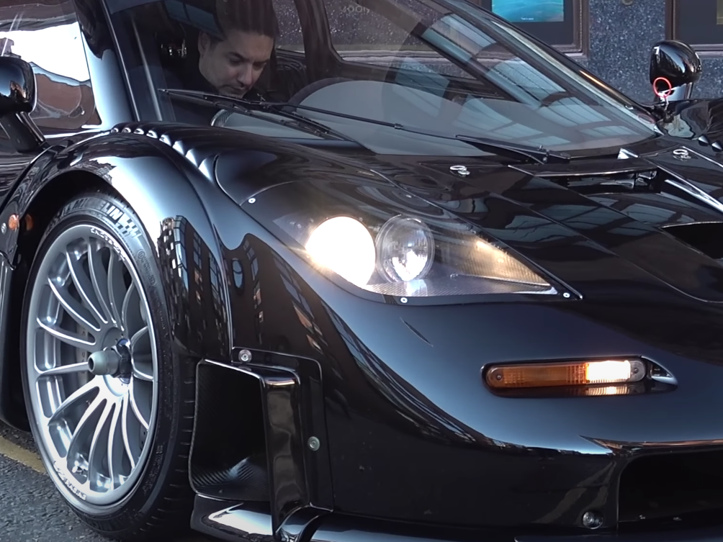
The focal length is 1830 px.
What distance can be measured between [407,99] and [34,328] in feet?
3.44

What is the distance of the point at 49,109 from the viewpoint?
4.34 meters

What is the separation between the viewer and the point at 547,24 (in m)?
14.4

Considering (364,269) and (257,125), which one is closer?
(364,269)

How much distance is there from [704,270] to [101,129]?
1429mm

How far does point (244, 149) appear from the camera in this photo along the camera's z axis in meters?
3.68

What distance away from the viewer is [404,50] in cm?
463

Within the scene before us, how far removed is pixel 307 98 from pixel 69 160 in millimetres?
631

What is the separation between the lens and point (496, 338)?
10.7ft

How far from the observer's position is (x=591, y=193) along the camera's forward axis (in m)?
3.79

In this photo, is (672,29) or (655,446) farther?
(672,29)

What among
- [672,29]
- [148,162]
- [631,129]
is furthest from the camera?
[672,29]

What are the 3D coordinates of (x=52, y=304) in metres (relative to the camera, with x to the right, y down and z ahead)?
(-0.68, 0.07, 4.04)

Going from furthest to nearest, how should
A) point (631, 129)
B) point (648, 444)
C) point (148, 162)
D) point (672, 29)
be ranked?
point (672, 29) → point (631, 129) → point (148, 162) → point (648, 444)

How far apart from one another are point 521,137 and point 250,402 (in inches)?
43.9

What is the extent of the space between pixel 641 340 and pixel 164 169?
1.05m

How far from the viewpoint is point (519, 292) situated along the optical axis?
3.33 m

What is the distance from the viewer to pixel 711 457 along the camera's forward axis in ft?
11.1

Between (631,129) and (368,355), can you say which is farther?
(631,129)

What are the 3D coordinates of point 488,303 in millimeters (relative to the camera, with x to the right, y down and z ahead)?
(229, 58, 3304)

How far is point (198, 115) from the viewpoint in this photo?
13.5ft

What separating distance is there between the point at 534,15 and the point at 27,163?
10594 mm

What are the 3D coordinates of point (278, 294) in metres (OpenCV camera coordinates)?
(-0.15, 0.04, 3.40)
